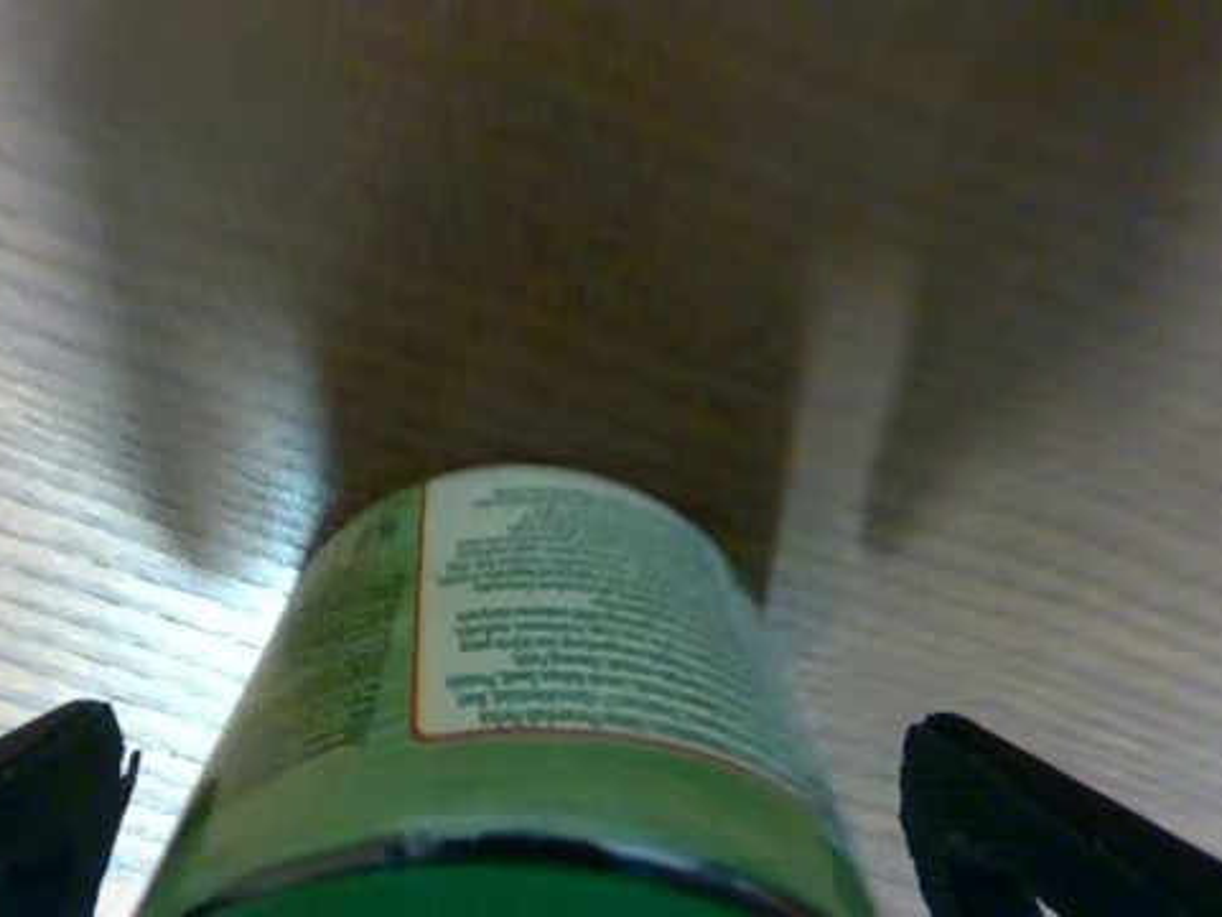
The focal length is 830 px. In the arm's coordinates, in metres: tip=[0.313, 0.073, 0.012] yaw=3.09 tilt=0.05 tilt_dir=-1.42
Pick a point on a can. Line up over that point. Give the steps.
Can: pixel (515, 742)
Where the gripper would land: (510, 624)
Gap right in the image ≈ 0.002 m
Gap up in the image ≈ 0.025 m (measured in the arm's xy plane; from this camera angle, the point appears below the landing spot)
Image right, in the arm's axes = (cos(yaw), sin(yaw)) = (cos(3.09), sin(3.09)) = (-0.999, 0.052)
Image up, in the arm's axes = (-sin(yaw), cos(yaw)) = (-0.052, -0.999)
Move = gap right × image right + gap up × image up = 0.002 × (-0.999, 0.052) + 0.025 × (-0.052, -0.999) = (-0.003, -0.025) m
Target = tip + move = (0.313, 0.073) + (-0.003, -0.025) = (0.310, 0.048) m
Distance to move = √((-0.003)² + (-0.025)²) = 0.025 m
Lined up before moving (within 0.02 m)? 0.025 ≥ 0.02, so no
